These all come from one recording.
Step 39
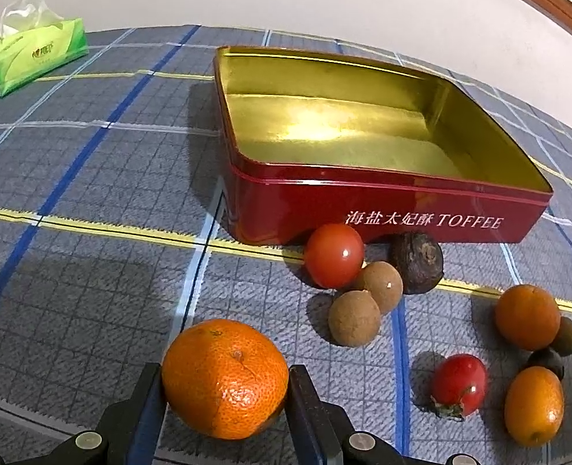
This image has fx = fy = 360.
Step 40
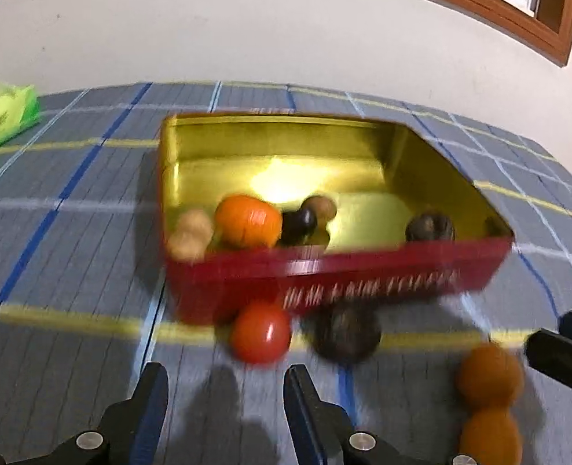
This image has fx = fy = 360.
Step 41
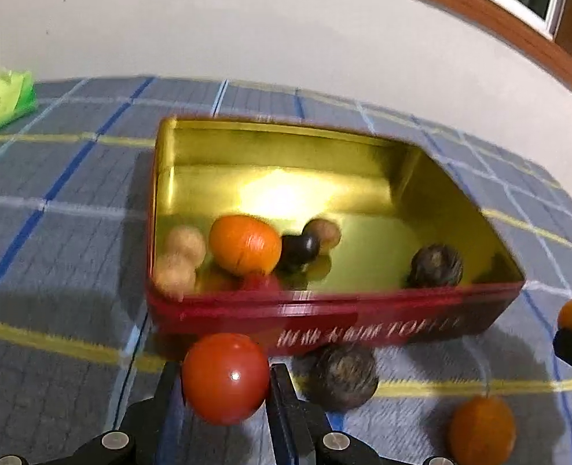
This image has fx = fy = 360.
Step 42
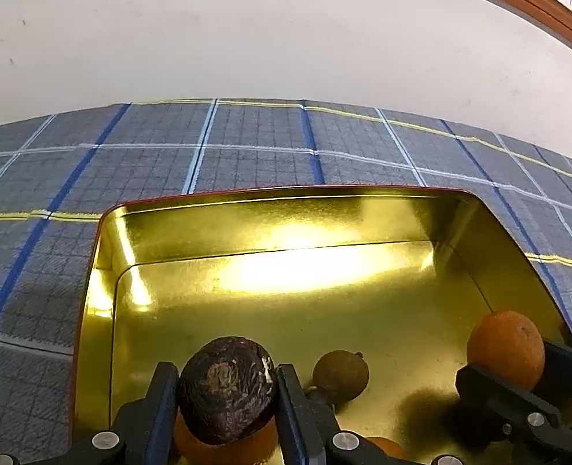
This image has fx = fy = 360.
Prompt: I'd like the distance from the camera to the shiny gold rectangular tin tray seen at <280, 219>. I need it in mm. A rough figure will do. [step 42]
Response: ~206 mm

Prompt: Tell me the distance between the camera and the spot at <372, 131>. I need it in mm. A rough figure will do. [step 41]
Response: ~458 mm

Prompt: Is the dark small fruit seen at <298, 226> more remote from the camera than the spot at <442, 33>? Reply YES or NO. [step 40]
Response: NO

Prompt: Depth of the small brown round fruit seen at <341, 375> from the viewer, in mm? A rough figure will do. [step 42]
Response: ~145 mm

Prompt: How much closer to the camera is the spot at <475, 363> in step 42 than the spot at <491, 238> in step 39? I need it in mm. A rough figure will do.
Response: 94 mm

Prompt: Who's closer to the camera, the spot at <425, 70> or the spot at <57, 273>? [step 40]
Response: the spot at <57, 273>

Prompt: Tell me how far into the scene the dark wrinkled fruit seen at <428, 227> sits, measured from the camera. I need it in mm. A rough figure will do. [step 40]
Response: ~251 mm

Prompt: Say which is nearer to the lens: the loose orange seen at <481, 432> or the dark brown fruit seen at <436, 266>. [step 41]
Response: the loose orange

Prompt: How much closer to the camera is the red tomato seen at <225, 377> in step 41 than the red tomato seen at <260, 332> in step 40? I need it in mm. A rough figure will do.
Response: 61 mm

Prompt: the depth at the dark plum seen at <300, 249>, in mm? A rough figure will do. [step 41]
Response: ~214 mm

